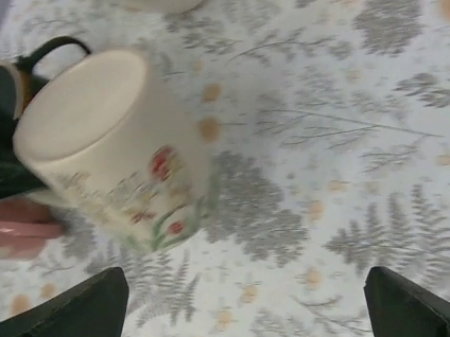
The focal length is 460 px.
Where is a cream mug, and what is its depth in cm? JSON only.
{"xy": [107, 141], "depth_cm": 26.6}
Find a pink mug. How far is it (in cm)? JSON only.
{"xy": [4, 230], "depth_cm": 49.8}
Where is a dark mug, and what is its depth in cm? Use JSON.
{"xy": [7, 83], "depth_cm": 44.3}
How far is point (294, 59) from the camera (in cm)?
42.2
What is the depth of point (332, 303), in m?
0.379
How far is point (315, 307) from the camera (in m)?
0.386
